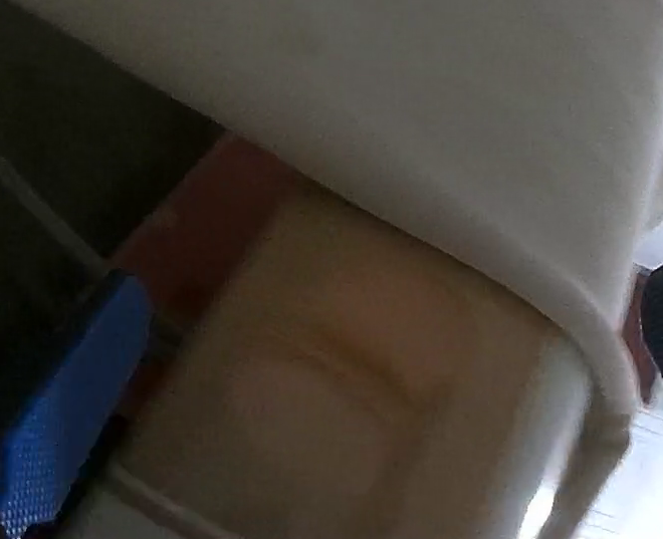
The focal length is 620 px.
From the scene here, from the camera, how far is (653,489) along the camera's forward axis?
8.551ft

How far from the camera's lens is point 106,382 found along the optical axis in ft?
0.343

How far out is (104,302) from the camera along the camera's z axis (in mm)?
106

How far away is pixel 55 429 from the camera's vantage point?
0.083 metres
